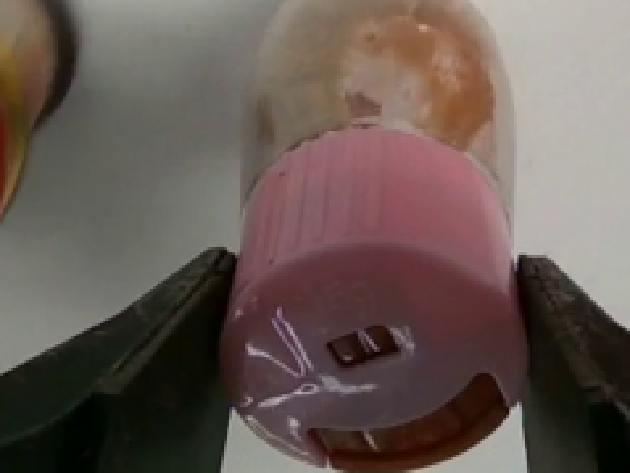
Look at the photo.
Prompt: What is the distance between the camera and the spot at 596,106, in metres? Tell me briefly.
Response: Maybe 0.305m.

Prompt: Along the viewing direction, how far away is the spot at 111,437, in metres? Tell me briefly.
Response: It's about 0.092m away.

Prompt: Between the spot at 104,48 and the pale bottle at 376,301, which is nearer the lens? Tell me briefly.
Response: Going with the pale bottle at 376,301.

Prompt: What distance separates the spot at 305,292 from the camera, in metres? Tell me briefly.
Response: About 0.119m from the camera.

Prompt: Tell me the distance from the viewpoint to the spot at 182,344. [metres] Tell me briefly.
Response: Maybe 0.117m.

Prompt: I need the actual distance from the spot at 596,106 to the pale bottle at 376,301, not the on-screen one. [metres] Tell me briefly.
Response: The distance is about 0.217m.

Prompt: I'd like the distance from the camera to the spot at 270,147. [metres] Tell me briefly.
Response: Depth: 0.154m.

